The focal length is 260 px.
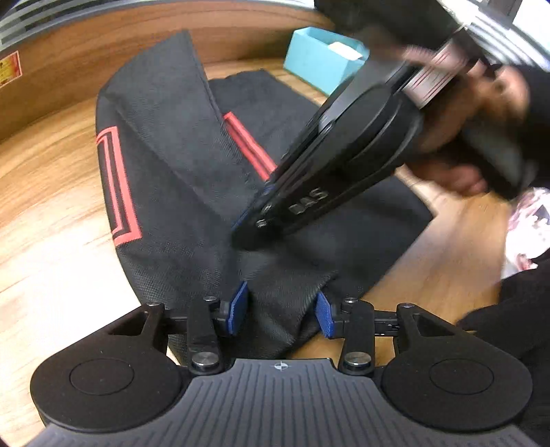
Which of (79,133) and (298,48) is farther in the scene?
(298,48)

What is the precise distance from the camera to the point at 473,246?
28.8 centimetres

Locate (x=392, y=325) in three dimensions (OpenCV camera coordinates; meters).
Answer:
(0.043, 0.038, 0.090)

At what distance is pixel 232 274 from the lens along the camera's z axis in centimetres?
16.4

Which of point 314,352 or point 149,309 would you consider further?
point 314,352

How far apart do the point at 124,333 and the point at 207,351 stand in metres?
0.04

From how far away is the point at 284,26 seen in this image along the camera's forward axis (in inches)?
17.71

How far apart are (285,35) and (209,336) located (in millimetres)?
617

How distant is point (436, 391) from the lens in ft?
0.14

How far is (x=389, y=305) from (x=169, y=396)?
198 millimetres

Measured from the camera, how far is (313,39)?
38.8cm

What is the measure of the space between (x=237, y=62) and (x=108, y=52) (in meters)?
0.26

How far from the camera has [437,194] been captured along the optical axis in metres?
0.33

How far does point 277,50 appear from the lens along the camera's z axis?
49.5 centimetres

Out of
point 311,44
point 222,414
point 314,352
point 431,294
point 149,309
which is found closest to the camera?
point 222,414

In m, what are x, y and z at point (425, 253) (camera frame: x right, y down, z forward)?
(0.155, 0.028, 0.253)

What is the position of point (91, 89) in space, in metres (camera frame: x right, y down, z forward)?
(-0.304, -0.217, 0.279)

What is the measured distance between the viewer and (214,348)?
0.07 metres

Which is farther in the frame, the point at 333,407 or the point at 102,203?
the point at 102,203

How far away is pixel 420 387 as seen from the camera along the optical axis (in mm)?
47

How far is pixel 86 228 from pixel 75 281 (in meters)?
0.05

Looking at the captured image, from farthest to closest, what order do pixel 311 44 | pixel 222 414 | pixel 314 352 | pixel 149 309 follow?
pixel 311 44, pixel 314 352, pixel 149 309, pixel 222 414

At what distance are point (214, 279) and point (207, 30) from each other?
1.452ft
